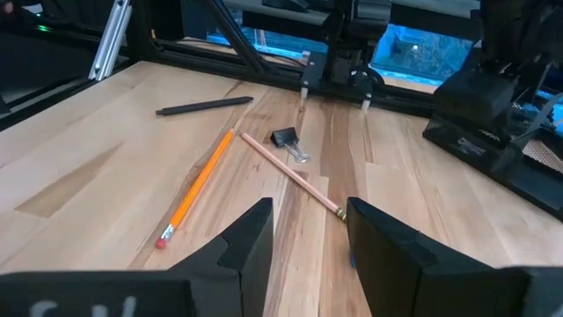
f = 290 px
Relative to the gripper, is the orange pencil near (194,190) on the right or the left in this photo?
Left.
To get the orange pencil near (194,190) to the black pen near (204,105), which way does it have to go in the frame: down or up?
Up.
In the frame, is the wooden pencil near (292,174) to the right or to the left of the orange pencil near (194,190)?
Right.
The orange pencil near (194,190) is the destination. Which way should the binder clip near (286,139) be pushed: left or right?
Left.
